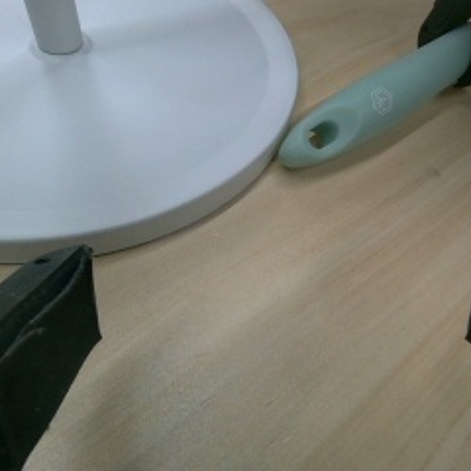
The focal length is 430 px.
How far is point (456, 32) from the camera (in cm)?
19.5
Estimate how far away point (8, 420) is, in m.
0.062
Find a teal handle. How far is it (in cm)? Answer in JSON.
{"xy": [369, 106], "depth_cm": 16.5}
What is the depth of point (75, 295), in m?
0.082
